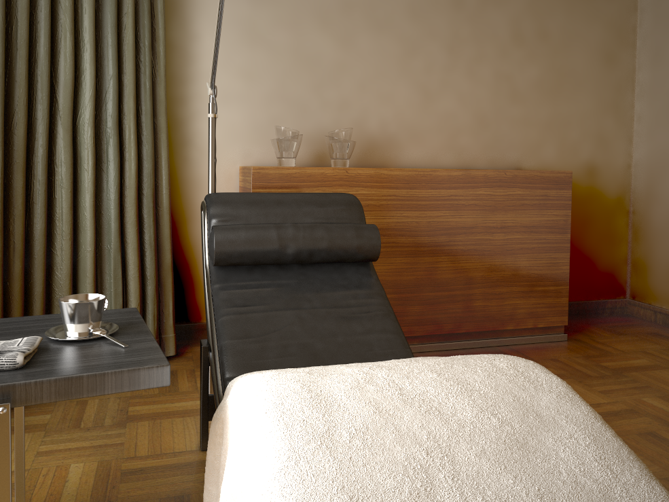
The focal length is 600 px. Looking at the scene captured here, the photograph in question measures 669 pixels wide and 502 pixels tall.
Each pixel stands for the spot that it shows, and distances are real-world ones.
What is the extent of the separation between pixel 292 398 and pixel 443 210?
2.04m

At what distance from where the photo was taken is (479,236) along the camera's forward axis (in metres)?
2.99

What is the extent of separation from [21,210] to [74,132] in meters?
0.39

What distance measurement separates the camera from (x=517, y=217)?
3042mm

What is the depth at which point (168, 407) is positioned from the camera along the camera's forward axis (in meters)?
2.28

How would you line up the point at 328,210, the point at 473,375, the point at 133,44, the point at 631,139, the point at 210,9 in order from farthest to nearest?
1. the point at 631,139
2. the point at 210,9
3. the point at 133,44
4. the point at 328,210
5. the point at 473,375

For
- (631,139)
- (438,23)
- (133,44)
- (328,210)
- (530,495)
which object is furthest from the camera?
(631,139)

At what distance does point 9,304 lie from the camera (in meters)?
2.22

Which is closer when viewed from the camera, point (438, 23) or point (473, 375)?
point (473, 375)

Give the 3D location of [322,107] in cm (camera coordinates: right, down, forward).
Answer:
(-6, -76, 313)

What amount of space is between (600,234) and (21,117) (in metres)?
3.23

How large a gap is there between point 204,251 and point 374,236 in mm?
608

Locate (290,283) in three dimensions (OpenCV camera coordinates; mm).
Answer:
(-143, 104, 1960)

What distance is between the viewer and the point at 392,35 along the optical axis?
3184mm

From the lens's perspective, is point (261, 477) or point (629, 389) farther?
point (629, 389)

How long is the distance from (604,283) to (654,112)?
1083 mm

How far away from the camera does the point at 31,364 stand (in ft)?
3.72

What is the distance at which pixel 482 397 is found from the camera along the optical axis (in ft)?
3.51

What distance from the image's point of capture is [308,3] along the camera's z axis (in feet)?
9.94

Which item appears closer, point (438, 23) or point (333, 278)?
point (333, 278)

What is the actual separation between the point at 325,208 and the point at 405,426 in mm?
1247

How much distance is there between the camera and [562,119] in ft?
11.7

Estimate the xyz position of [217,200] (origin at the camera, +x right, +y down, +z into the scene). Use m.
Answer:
(-0.41, -0.17, 2.07)
